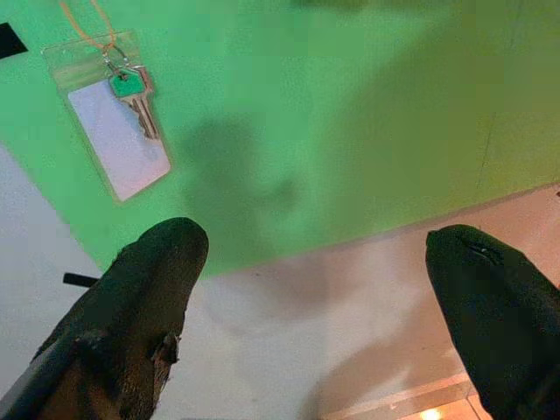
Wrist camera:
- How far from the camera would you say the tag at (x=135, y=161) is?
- 25 cm
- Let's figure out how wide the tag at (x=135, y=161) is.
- 3 cm
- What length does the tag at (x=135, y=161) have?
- 8 cm
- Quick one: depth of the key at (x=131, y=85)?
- 23 cm
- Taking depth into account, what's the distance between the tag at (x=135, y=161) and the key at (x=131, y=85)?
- 5 cm
